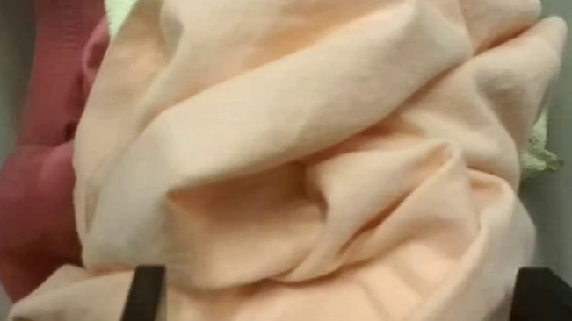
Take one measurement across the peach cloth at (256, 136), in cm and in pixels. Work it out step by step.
Physical size ≈ 13.3 cm
Endpoints: (90, 97), (519, 200)
Apparent size = √((519 − 90)² + (200 − 97)²) = 441 px
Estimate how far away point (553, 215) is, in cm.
29.5
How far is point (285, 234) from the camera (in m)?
0.170
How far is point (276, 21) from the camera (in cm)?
16.4
